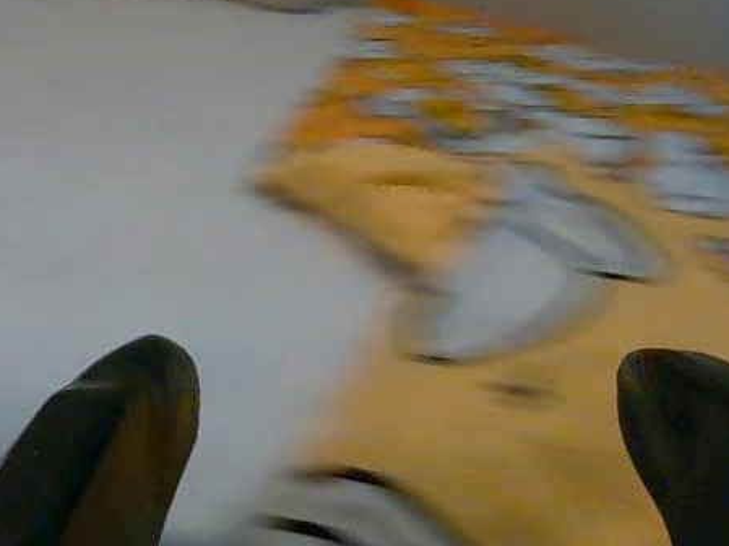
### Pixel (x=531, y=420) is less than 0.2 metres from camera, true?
no

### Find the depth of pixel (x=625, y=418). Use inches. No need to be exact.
approximately 4 inches

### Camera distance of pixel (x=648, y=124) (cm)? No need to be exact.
approximately 85 centimetres

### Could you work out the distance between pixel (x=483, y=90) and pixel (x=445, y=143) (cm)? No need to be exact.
approximately 26 centimetres

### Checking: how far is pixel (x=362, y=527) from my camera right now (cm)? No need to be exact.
approximately 29 centimetres

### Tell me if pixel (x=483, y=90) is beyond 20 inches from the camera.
yes

